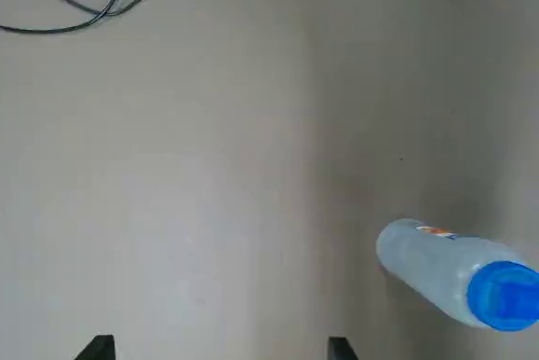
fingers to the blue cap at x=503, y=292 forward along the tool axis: 16.3 centimeters
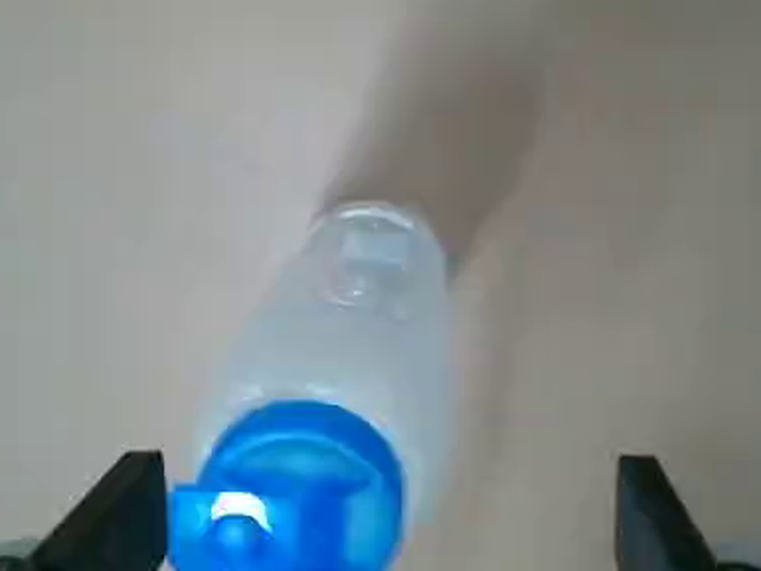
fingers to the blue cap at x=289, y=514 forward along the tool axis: 5.3 centimeters
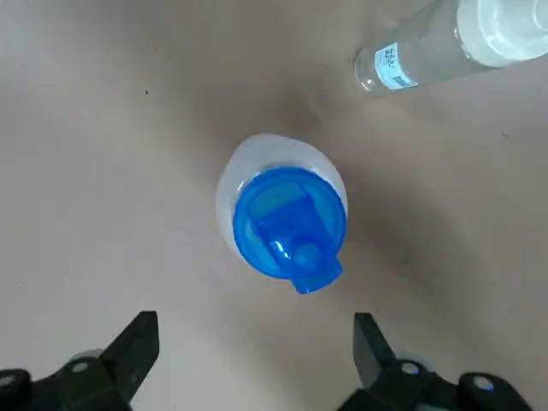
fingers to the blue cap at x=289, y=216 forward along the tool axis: 2.1 centimeters
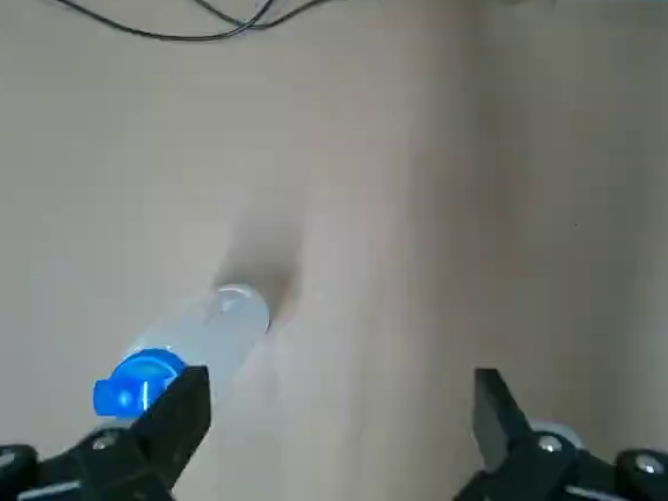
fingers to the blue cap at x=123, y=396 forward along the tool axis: 16.8 centimeters
